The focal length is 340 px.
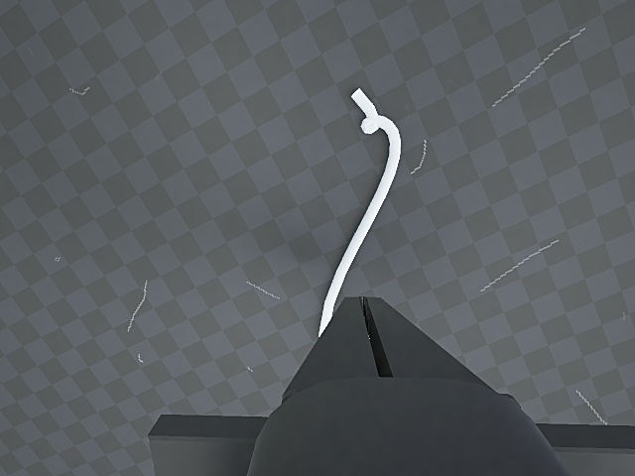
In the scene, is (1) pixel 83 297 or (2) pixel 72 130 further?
(1) pixel 83 297

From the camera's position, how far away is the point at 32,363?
0.193m

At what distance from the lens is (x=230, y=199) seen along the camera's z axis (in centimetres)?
16.5

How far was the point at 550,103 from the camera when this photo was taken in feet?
0.484

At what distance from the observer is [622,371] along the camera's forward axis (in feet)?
0.575

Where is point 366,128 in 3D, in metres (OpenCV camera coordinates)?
(0.021, -0.048, 0.149)

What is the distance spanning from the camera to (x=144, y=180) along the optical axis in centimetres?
16.5

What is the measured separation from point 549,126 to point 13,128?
246 millimetres

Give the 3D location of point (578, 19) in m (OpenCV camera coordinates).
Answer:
(0.107, -0.089, 0.140)

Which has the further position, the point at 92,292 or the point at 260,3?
the point at 92,292

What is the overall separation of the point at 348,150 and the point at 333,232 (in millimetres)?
39

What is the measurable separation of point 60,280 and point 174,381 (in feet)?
0.265

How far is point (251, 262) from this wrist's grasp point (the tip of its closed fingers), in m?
0.063

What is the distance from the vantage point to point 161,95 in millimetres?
155

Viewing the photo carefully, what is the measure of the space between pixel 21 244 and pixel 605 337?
0.300 meters

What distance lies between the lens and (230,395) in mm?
191

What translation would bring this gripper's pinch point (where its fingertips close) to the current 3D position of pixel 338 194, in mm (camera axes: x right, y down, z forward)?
(-8, -46, 25)

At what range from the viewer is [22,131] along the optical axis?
162 mm

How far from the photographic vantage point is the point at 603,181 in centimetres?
15.4

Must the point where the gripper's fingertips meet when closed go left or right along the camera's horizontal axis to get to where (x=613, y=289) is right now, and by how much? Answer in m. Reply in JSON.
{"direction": "right", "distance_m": 0.125}

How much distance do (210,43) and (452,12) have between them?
103 millimetres

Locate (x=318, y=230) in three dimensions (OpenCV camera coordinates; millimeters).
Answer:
(1, -4, 166)

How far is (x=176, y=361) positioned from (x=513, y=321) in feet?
0.586
